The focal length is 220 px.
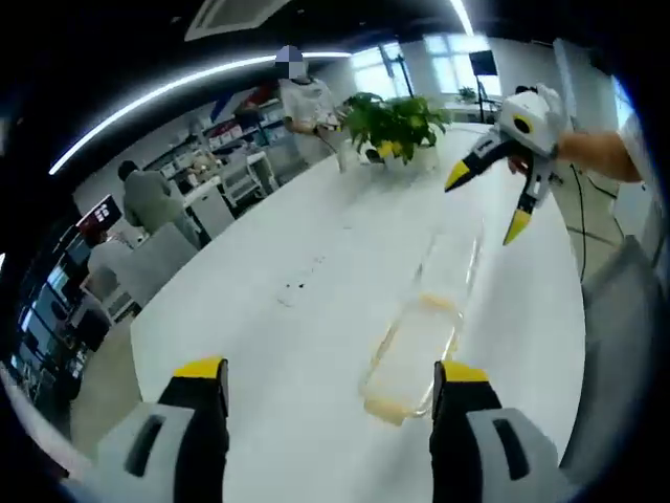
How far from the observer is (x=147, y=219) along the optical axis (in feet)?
5.31

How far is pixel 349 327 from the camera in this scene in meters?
0.36

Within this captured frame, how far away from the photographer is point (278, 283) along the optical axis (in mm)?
505

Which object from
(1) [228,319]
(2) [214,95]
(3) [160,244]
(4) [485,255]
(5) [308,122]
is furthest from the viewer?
(2) [214,95]

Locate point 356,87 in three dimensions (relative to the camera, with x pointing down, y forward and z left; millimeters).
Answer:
(-4872, 4832, -680)

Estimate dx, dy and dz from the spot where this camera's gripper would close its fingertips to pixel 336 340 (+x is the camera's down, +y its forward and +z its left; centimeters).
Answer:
(8.1, 22.4, -0.9)

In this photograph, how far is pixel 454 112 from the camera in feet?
7.85

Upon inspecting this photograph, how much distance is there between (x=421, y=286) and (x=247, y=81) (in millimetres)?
6543

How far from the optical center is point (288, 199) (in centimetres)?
90.7

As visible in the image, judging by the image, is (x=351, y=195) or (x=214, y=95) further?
(x=214, y=95)

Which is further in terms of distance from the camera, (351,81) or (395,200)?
(351,81)

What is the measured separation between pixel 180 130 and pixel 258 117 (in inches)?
97.64

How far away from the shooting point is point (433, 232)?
468mm

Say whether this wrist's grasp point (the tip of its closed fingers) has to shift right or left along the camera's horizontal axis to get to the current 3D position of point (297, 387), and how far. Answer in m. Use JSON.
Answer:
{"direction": "left", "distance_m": 0.051}

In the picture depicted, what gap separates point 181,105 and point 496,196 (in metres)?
6.21

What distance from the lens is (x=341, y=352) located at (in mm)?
327

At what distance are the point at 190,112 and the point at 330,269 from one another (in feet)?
20.53

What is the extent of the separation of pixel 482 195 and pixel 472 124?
1.30 meters

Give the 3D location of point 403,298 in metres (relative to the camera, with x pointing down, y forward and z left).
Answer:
(0.066, 0.367, -0.124)

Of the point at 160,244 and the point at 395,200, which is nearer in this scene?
the point at 395,200

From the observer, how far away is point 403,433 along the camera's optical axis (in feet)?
0.67

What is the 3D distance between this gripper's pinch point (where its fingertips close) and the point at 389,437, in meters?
0.21

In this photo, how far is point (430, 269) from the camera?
0.39m

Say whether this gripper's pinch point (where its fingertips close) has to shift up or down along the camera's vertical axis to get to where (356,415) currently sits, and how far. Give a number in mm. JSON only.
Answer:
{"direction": "down", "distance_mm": 159}

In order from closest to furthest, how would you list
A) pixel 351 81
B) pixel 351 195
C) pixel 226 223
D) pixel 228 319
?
pixel 228 319 → pixel 351 195 → pixel 226 223 → pixel 351 81

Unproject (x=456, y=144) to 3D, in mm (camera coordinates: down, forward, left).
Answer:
(-601, 899, -647)

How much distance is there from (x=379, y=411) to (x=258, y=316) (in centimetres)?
31.0
